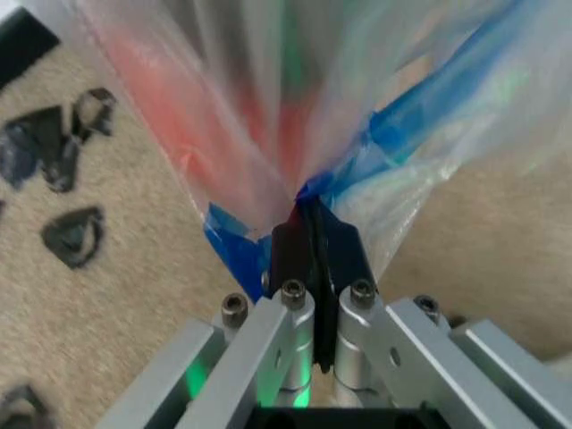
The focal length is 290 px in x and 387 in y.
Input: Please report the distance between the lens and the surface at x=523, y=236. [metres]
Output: about 0.383 m
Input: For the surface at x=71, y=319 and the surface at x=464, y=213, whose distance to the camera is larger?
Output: the surface at x=464, y=213
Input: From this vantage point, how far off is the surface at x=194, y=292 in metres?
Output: about 0.347 m
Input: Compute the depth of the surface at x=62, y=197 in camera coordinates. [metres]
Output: about 0.360 m
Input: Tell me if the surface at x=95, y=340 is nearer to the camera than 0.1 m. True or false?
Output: false
